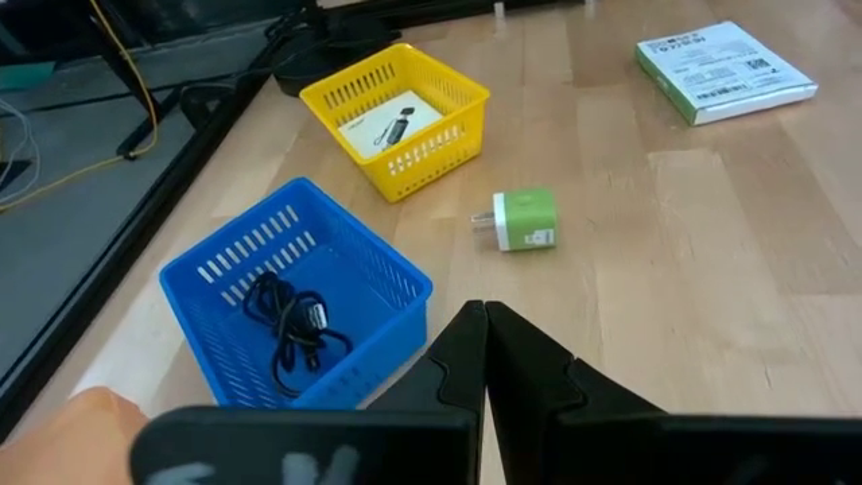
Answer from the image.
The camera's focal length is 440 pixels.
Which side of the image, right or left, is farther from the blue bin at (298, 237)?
right
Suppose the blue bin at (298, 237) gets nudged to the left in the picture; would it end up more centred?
no
